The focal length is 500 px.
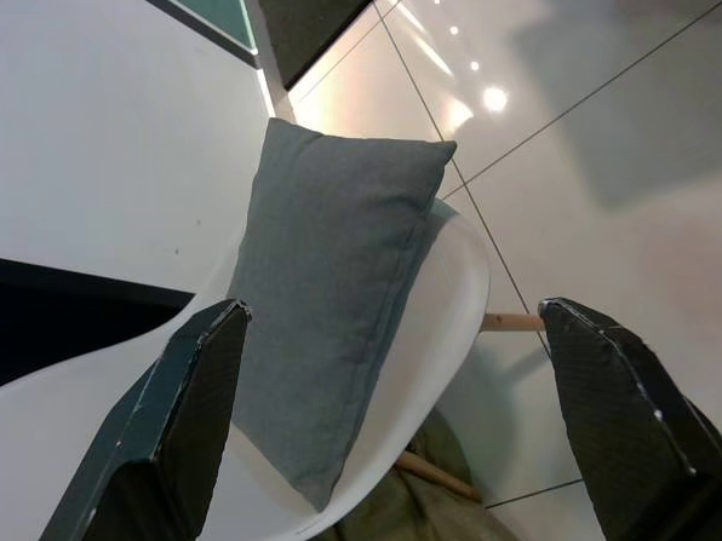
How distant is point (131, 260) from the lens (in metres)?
0.803

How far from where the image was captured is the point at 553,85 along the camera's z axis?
92.7 centimetres

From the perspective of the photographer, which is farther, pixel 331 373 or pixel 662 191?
pixel 662 191

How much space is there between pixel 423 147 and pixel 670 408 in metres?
0.468

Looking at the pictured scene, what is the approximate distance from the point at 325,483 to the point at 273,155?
1.282 ft

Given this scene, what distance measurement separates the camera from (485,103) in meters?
1.015

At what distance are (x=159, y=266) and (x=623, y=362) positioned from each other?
85.2 cm

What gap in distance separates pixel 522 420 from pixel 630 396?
0.858m

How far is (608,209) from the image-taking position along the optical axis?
0.843 m

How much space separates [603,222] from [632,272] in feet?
0.321

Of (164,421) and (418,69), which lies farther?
(418,69)

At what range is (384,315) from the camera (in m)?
0.553

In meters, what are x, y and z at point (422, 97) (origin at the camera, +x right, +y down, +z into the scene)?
(0.140, -0.399, 1.132)

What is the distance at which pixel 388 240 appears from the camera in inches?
20.49

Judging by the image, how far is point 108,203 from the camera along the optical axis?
2.722 feet

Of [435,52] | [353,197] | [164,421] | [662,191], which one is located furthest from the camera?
[435,52]

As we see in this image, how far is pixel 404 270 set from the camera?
0.554 m

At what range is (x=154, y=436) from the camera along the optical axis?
6.8 cm

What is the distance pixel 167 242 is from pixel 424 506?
61.2cm

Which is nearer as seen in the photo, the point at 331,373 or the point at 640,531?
the point at 640,531

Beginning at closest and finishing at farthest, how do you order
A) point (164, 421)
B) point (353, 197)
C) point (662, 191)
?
point (164, 421), point (353, 197), point (662, 191)

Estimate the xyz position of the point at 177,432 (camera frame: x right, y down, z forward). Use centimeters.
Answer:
(-2.7, 2.3, 7.2)

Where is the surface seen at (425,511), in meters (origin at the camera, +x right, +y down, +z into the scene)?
(0.093, 0.348, 0.715)
